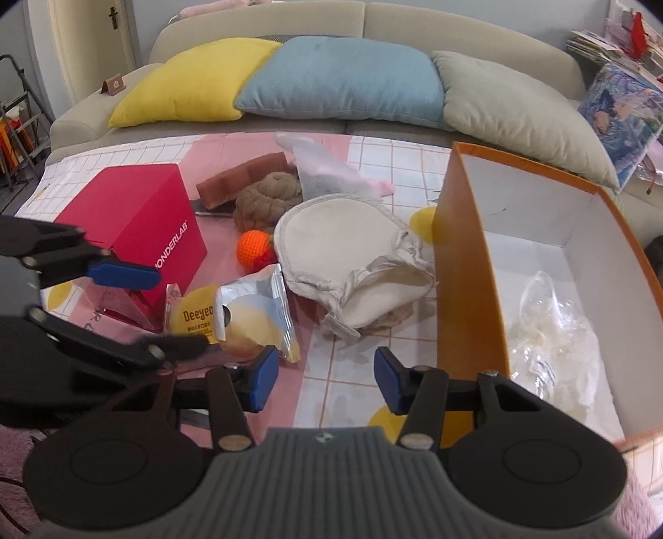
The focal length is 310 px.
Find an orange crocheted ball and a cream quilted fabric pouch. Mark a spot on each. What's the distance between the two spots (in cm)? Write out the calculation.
Orange crocheted ball: pixel (254, 245), depth ≈ 29.7 cm
Cream quilted fabric pouch: pixel (352, 257), depth ≈ 28.9 cm
Gap in the image plane ≈ 9.5 cm
Depth gap = 29.7 − 28.9 = 0.8 cm
Distance = √(gap in the image plane² + depth gap²) = √(9.5² + 0.8²) = 9.5 cm
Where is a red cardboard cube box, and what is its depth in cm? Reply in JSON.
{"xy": [137, 216], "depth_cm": 21.2}
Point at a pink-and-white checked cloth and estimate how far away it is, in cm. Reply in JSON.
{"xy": [361, 373], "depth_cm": 25.3}
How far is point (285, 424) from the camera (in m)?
0.225
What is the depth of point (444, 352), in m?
0.243
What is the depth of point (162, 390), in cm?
7.4
